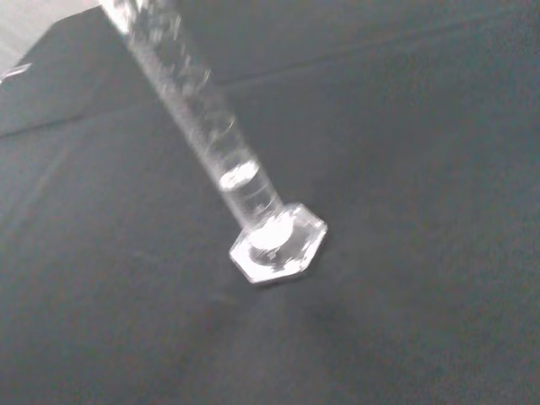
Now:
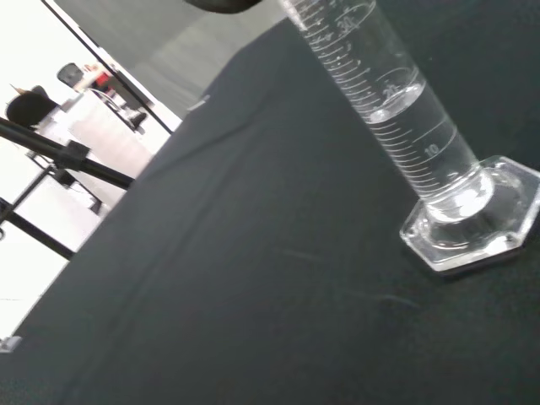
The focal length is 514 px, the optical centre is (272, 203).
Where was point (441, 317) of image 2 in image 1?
[255, 314]
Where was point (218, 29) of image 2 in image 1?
out of view
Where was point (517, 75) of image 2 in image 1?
[313, 136]
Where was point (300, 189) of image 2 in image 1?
[144, 197]
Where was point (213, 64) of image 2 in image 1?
[13, 2]
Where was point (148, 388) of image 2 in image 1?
[4, 369]
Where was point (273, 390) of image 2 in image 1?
[130, 367]
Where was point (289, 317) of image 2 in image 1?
[141, 310]
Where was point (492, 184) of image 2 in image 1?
[292, 224]
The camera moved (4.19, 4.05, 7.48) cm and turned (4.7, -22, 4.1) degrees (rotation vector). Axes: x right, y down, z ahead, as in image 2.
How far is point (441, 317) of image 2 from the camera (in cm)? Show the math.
Match in image 1: (255, 314)
Lens distortion: small
With the camera's turn undone = (255, 314) rotated by (-4.7, 22, -4.1) degrees = (473, 362)
Parallax in y = 362 - 317 = 45 px
Pixels from centre = 362 - 203 = 159 px
Depth = (focal length × move down - pixels from centre × move ahead) / parallax = (514 × 4.05 - 159 × 7.48) / 45 = (2081.7 - 1189.32) / 45 = 892.38 / 45 = 19.8 cm
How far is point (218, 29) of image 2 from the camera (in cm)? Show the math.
Match in image 1: out of view, so can't triangulate
Depth by eye ≈ 195.9 cm
